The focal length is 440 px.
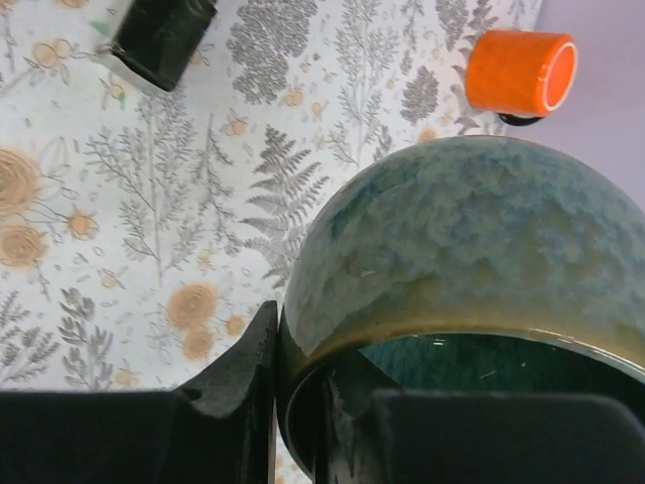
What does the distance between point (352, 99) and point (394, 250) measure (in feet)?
1.11

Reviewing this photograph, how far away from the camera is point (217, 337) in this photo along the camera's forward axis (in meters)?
0.40

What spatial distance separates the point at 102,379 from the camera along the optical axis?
33.1 centimetres

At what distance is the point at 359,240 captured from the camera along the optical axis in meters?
0.10

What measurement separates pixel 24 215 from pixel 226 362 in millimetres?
240

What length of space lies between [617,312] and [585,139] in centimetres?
56.9

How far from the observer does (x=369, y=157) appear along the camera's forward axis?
449 mm

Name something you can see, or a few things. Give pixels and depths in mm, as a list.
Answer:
- orange cup (519, 70): 469 mm

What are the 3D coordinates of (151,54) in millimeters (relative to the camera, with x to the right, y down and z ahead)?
(-91, -100, 227)

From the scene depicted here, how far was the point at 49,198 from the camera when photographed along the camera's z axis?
262 millimetres

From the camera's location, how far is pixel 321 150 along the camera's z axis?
1.321ft

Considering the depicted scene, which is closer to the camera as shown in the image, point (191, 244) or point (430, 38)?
point (191, 244)

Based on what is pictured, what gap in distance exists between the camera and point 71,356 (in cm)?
30.6

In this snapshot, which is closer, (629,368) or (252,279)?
(629,368)

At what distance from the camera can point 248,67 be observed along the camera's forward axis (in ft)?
1.06

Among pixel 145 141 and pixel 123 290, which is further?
pixel 123 290

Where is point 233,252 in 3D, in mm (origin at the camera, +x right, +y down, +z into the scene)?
(-78, 9, 375)

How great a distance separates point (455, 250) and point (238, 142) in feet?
0.92
